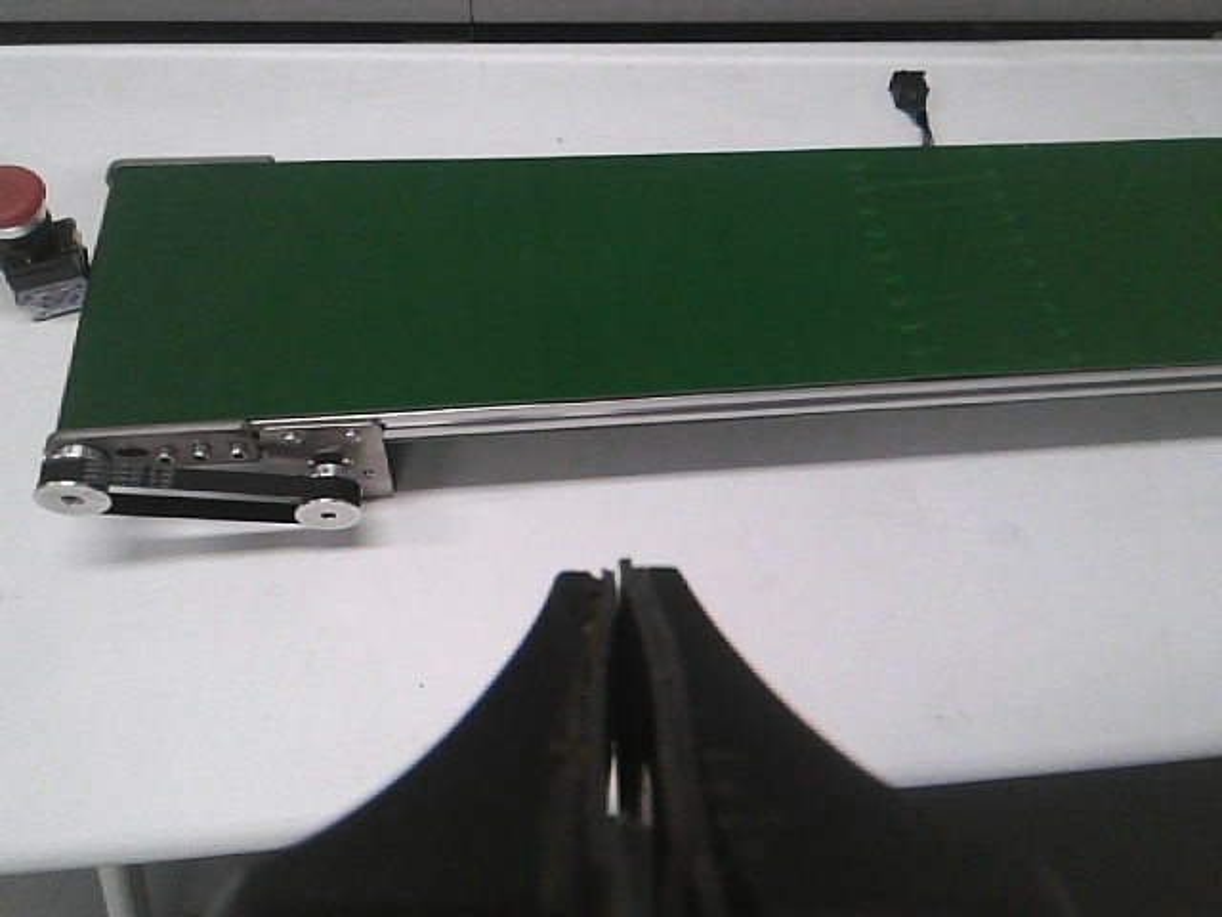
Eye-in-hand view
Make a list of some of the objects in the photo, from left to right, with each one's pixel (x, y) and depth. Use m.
1. red push button: [21, 190], 0.441 m
2. green conveyor belt: [252, 289], 0.424 m
3. black cable connector: [909, 90], 0.612 m

